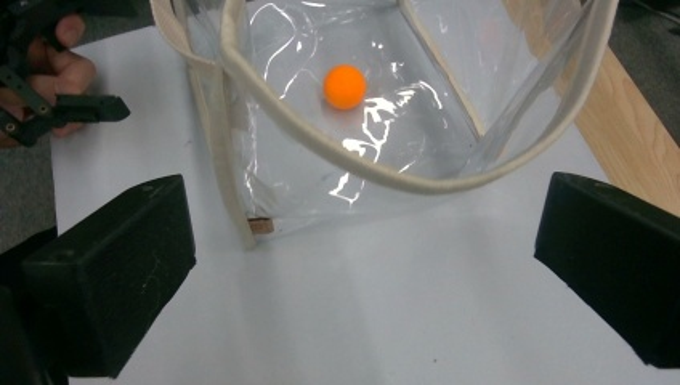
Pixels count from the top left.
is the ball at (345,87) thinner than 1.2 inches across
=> no
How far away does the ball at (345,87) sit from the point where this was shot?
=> 12.7 inches
